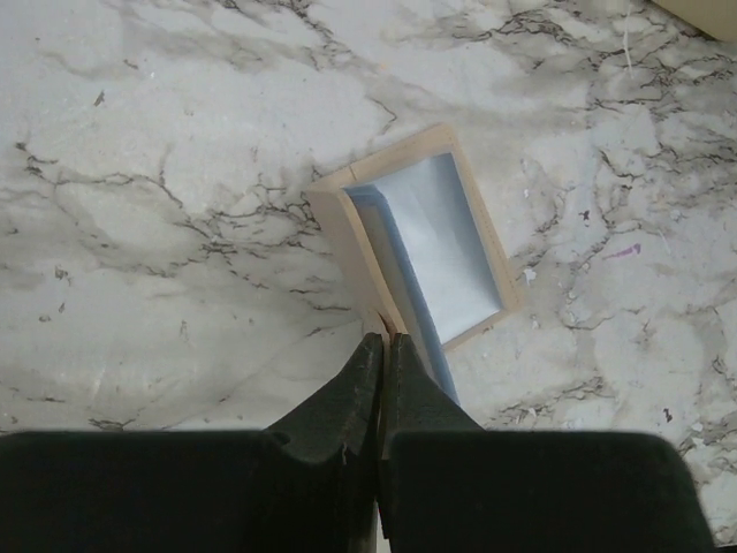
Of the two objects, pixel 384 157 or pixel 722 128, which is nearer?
pixel 384 157

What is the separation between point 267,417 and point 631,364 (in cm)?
20.8

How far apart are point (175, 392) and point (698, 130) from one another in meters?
0.317

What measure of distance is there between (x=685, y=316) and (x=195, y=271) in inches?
10.91

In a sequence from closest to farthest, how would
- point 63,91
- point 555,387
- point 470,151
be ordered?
point 63,91, point 470,151, point 555,387

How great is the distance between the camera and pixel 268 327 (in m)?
0.240

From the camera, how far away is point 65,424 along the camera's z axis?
227 millimetres

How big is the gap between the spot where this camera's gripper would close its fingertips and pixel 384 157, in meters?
0.117

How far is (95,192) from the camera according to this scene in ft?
0.728

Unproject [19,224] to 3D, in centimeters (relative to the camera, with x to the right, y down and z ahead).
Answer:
(-14.3, -2.1, 21.8)

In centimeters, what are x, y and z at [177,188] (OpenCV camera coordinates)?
(-8.3, -3.9, 22.8)

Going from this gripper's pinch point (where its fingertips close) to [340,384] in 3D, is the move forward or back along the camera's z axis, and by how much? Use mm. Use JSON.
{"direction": "back", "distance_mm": 47}

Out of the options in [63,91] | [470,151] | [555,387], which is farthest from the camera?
[555,387]

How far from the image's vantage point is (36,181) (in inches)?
8.56

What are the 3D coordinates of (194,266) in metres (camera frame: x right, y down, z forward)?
(-0.078, -0.004, 0.232)

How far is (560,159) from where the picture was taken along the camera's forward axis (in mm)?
261

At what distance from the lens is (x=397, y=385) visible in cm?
10.0

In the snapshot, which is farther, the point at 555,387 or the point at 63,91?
the point at 555,387

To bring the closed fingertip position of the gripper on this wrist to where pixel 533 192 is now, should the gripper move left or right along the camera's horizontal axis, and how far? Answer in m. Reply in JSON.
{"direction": "right", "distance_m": 0.082}

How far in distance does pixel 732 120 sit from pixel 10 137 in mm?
372

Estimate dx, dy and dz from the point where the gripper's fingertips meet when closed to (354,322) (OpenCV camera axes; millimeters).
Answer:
(-13, 2, 98)

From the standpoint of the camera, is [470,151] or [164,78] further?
[470,151]

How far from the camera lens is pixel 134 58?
0.220 meters

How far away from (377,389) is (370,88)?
177mm

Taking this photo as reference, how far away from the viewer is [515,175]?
10.11 inches

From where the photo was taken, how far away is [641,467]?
3.1 cm

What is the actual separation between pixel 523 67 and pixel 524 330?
0.455 feet
